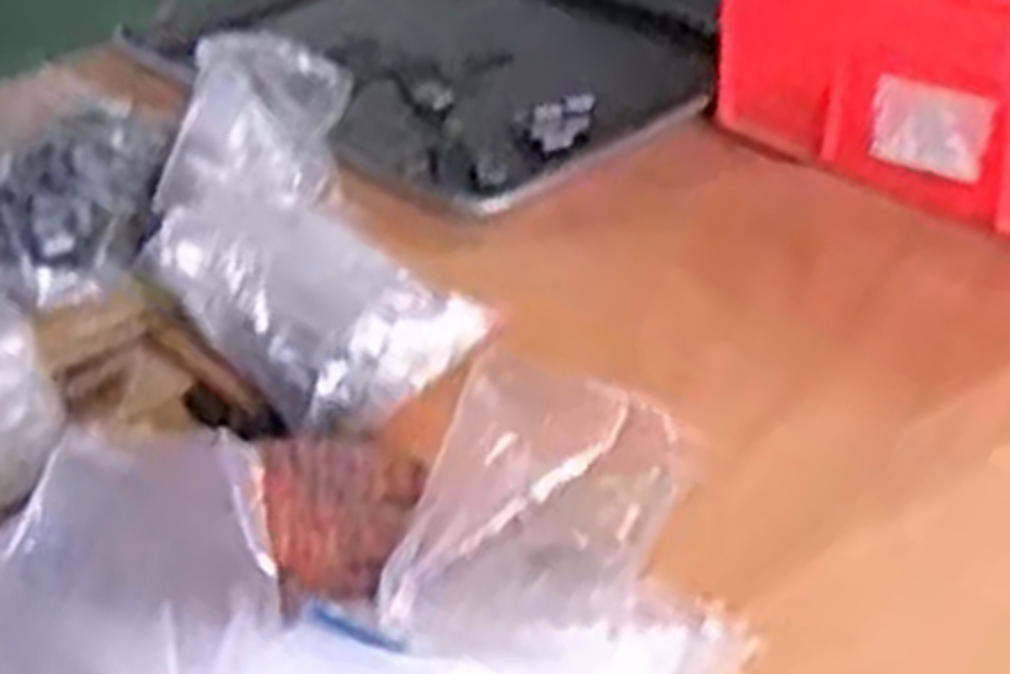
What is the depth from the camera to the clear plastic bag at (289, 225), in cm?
92.3
